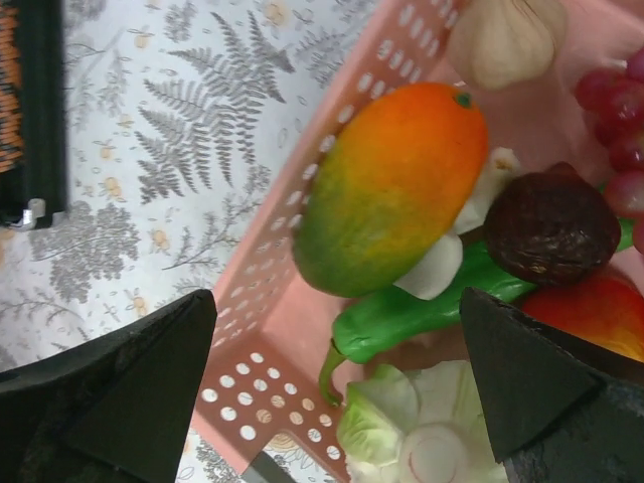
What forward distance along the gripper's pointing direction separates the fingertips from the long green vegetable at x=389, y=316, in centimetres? 3.9 cm
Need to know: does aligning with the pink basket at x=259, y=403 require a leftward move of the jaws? yes
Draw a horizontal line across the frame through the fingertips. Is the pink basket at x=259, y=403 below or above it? below
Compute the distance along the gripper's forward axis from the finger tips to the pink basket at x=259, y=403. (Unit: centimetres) 1.1 cm
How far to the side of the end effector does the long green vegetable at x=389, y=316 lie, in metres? 0.028 m to the right
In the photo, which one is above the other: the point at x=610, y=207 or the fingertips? the point at x=610, y=207
